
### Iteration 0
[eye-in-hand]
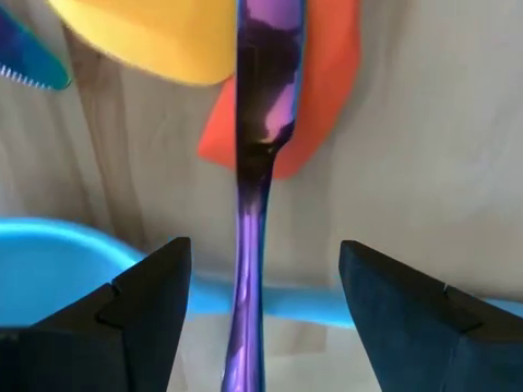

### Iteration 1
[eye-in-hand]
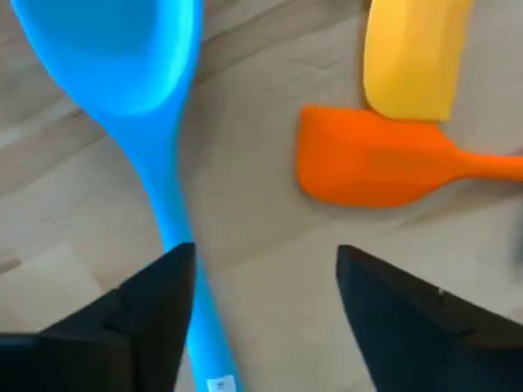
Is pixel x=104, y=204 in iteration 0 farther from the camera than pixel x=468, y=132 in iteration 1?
No

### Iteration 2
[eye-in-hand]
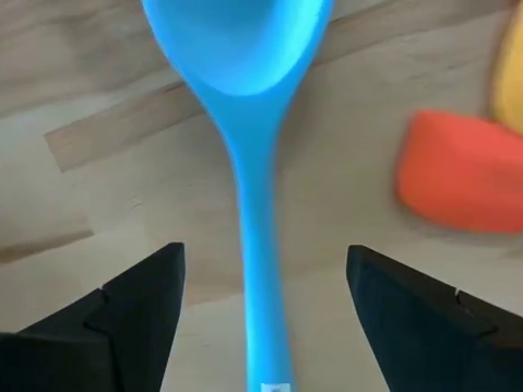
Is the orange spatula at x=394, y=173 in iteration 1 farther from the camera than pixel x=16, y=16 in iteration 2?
Yes

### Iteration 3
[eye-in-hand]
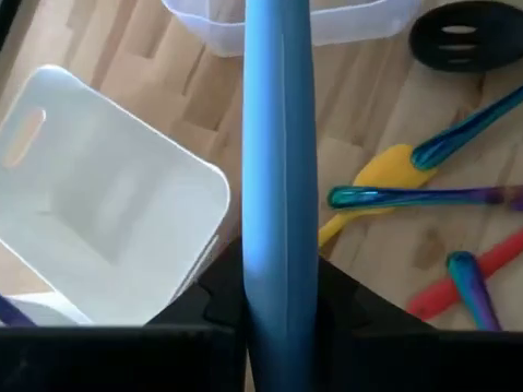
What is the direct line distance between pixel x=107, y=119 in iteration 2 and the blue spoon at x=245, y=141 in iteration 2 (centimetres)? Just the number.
5.4
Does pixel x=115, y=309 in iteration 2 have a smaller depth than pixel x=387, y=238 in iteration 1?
Yes
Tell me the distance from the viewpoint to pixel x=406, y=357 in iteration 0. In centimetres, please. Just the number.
7.5
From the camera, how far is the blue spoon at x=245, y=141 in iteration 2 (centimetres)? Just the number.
11.8
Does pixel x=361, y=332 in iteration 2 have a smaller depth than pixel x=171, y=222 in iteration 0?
No
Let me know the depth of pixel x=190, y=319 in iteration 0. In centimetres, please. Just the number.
16.2
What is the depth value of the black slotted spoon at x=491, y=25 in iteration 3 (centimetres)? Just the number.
27.3
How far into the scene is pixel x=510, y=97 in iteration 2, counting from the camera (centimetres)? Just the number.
12.5
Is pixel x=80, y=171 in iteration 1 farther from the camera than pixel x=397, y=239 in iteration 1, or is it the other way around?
pixel x=397, y=239 in iteration 1
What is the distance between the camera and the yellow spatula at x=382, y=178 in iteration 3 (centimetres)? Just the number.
28.5
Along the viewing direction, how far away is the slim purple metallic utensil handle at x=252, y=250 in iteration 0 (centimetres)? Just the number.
12.5
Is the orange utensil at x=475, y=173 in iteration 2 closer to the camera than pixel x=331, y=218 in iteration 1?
Yes
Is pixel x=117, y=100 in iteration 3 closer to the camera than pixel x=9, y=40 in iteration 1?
No
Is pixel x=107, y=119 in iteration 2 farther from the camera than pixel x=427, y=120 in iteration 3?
No
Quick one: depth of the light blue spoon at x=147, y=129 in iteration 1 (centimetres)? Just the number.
11.9
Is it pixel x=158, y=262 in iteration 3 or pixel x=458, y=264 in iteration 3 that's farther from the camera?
pixel x=158, y=262 in iteration 3
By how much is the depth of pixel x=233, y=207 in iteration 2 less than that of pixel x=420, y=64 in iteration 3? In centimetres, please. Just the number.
15.5
